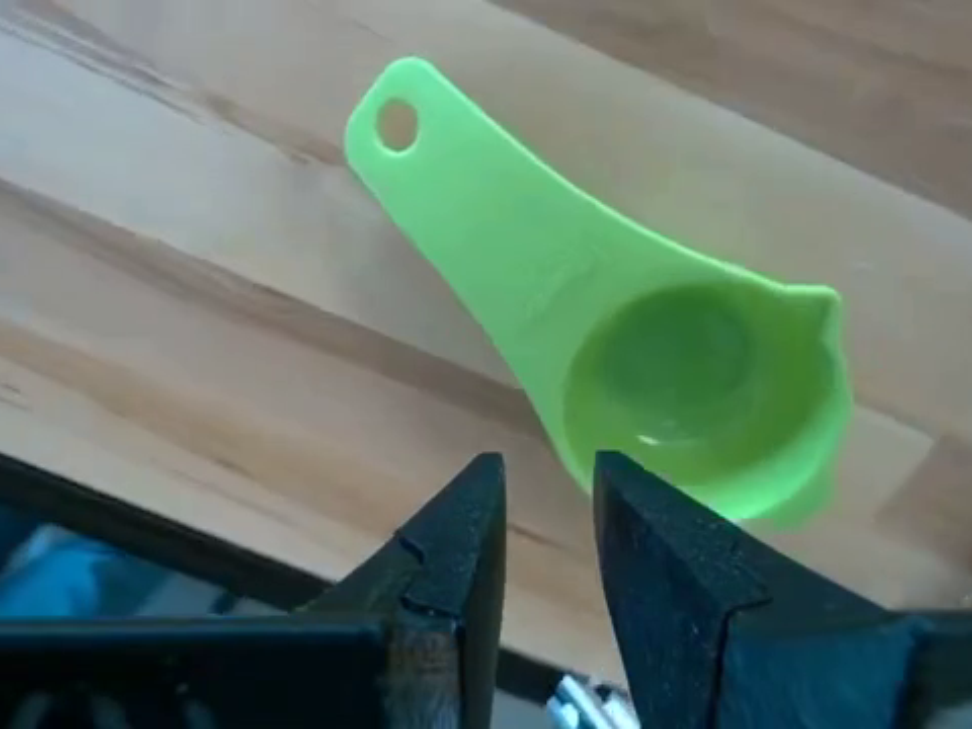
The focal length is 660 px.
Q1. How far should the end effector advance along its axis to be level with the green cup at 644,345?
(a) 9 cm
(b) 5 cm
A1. b

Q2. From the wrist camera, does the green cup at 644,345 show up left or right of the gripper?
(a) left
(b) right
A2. b

